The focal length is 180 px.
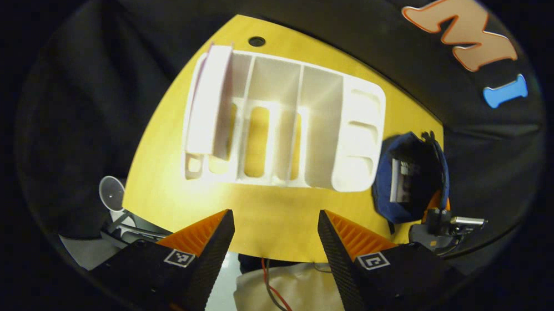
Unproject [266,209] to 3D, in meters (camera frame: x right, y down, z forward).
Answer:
(-0.027, 0.155, 0.429)

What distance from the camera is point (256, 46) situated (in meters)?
0.439

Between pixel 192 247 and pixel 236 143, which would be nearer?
pixel 192 247

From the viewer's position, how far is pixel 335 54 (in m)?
0.493

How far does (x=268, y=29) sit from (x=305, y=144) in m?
0.444

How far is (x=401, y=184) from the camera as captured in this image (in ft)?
1.534

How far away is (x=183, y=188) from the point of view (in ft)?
1.275

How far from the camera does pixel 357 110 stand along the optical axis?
295mm

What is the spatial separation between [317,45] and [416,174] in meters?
0.619

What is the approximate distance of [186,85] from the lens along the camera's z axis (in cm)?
39.1

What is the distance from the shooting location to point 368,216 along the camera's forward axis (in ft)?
1.615

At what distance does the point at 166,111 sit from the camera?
0.384 meters

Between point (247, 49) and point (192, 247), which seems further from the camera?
point (247, 49)

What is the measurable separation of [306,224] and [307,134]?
0.917ft

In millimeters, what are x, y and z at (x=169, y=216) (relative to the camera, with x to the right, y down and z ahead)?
(-276, 182, 371)

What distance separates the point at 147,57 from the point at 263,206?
700 millimetres

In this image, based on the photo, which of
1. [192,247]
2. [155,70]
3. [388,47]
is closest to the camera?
[192,247]

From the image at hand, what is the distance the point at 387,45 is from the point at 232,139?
520 mm

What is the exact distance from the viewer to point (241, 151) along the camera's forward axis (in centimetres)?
42.6

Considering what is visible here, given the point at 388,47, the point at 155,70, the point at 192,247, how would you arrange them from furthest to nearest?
the point at 155,70 → the point at 388,47 → the point at 192,247

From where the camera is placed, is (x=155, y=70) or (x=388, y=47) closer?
(x=388, y=47)

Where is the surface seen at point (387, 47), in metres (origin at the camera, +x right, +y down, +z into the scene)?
(0.317, -0.343, 0.342)

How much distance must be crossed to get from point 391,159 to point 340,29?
476 mm
